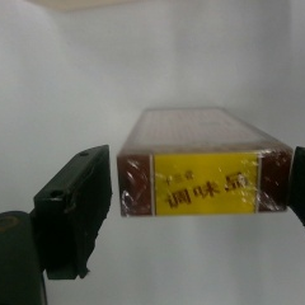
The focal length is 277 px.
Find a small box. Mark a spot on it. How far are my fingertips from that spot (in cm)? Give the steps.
Where the fingertips would meet: pixel (194, 168), depth ≈ 11.2 cm
Small box: pixel (206, 172), depth ≈ 9.3 cm
Ahead = object depth - fingertip depth = 9.3 - 11.2 = -1.9 cm
Right of the fingertips ≈ 0.3 cm
Down from the fingertips ≈ 0.0 cm
Distance = √(ahead² + right² + down²) = √((-1.9)² + 0.3² + 0.0²) = 1.9 cm
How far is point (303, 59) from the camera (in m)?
0.200
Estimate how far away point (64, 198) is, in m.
0.068
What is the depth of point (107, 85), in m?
0.201
